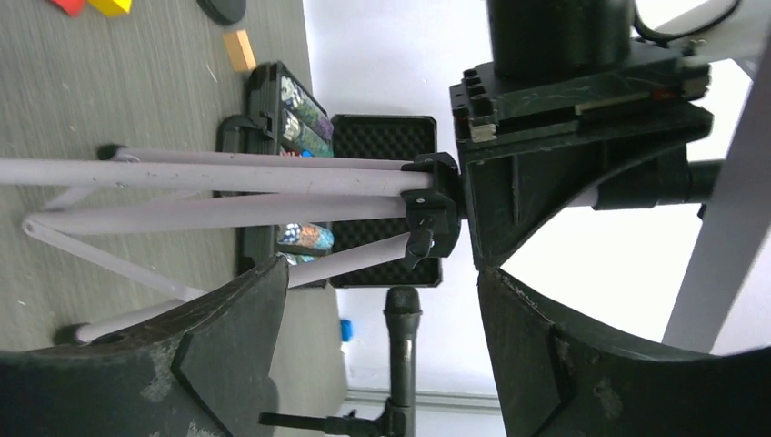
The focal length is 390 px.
1. How far is the microphone at pixel (403, 311) from the end of the gripper fingers? Roughly is fine.
0.35 meters
2. how much further does the gripper need to advance to be level with the silver leg at pixel (23, 172)
Roughly is fine.
0.07 meters
3. For alignment with the silver leg at pixel (23, 172), what lateral step should the arm take? Roughly is fine.
left by 0.19 meters
